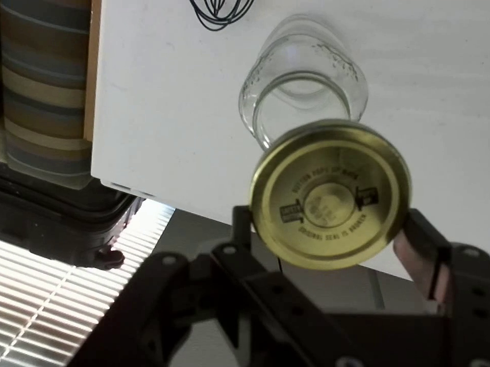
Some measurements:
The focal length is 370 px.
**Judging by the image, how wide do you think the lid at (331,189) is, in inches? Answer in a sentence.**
It measures about 2.5 inches.

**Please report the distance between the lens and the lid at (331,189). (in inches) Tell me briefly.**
Roughly 5.9 inches from the viewpoint.

